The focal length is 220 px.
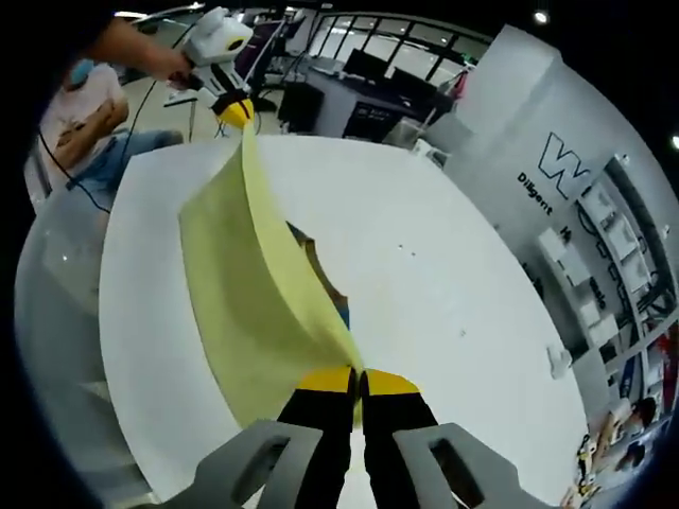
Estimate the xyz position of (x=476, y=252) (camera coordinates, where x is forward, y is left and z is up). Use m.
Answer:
(0.608, -0.379, 0.037)

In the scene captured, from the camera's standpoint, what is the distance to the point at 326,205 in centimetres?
45.7

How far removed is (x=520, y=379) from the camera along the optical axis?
391 millimetres

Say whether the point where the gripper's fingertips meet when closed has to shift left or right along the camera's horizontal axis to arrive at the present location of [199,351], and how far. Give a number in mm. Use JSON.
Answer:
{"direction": "left", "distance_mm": 200}

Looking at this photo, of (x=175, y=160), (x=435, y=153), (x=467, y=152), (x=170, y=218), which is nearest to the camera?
(x=170, y=218)

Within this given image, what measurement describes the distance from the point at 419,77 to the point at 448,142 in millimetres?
1731

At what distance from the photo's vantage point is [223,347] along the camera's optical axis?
0.216m

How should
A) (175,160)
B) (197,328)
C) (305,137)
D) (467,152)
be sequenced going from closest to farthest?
(197,328)
(175,160)
(305,137)
(467,152)

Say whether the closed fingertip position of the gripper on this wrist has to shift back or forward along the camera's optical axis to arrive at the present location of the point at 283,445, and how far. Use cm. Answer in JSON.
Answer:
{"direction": "back", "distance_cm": 7.8}

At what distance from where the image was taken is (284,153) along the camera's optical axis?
1.709 feet

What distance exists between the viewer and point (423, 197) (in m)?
0.661

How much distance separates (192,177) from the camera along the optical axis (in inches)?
14.21

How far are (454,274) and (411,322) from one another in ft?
0.680

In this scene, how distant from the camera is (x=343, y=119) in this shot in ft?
6.049

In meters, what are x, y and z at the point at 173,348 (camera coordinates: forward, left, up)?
(0.201, 0.225, -0.105)

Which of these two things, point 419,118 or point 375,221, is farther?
point 419,118

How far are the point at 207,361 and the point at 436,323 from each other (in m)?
0.377

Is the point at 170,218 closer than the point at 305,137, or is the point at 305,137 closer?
the point at 170,218

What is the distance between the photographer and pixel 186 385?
0.607 feet

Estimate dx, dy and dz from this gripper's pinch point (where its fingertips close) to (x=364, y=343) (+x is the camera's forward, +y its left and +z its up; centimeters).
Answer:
(18.7, -0.7, -5.9)

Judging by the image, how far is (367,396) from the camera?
0.083 metres

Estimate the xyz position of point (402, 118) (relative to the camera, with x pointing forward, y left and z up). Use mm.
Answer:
(1873, -508, 1483)

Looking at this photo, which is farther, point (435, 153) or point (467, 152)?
point (467, 152)

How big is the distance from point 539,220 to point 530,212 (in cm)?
12.4

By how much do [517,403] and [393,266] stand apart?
45.6 centimetres

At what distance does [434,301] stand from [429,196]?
407mm

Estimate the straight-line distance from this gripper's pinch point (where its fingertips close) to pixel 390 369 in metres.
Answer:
0.209
